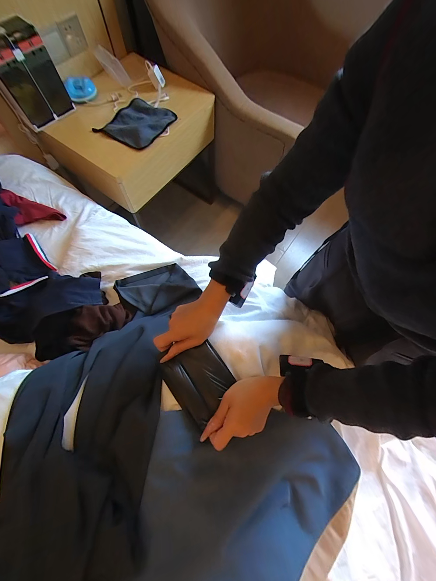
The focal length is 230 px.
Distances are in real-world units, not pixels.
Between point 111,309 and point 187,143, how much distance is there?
736 mm

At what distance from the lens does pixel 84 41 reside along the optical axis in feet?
2.864

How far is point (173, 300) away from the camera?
0.585 meters

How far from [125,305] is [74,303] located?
0.118 metres

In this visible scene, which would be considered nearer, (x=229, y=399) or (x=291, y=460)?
(x=229, y=399)

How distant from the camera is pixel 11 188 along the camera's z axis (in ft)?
2.545

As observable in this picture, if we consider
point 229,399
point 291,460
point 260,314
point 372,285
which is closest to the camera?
point 372,285

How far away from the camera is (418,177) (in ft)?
0.563

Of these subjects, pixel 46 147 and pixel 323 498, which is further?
pixel 46 147

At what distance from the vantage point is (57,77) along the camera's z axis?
2.458ft

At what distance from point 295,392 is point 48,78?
1.116 meters

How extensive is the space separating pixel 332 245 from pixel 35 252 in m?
0.827

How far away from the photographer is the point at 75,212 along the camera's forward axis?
0.765 m

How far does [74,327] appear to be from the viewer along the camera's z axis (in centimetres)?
55.2

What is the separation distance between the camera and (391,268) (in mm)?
232

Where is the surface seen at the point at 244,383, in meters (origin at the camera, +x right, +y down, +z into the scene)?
(0.042, 0.146, 0.366)

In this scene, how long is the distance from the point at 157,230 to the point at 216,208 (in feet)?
1.384

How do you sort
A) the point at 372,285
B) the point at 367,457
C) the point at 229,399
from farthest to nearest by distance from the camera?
the point at 367,457, the point at 229,399, the point at 372,285

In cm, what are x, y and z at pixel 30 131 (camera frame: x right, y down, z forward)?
(-67.8, -57.7, 84.4)

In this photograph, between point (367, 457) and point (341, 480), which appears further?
point (367, 457)

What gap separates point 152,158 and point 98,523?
3.088 feet

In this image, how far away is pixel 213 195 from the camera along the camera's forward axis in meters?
1.678

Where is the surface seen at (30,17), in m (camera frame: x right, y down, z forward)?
(-0.598, -0.871, 0.744)
